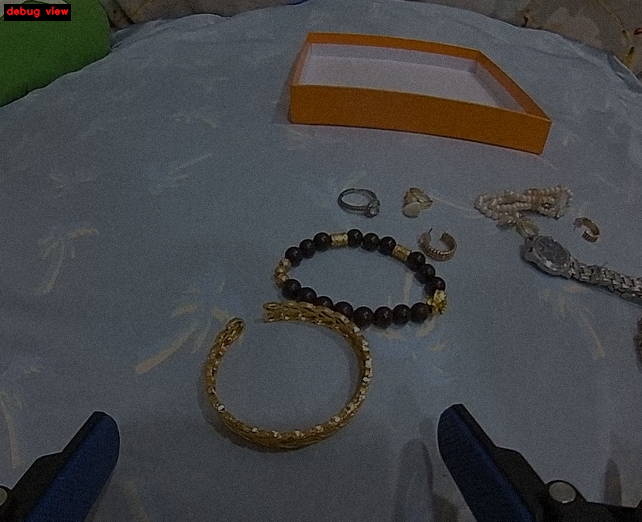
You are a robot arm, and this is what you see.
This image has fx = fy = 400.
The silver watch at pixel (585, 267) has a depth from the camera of 182 millimeters.
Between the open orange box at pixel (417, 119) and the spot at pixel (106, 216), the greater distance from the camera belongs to the open orange box at pixel (417, 119).
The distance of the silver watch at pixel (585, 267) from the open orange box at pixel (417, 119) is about 158 millimeters.
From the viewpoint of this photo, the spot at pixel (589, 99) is 403 millimeters away.
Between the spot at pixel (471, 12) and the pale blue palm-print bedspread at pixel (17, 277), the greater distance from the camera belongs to the spot at pixel (471, 12).
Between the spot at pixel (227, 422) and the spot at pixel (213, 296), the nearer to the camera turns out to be the spot at pixel (227, 422).
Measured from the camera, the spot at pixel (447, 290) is 171 millimeters away.
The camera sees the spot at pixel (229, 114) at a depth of 302 millimeters.
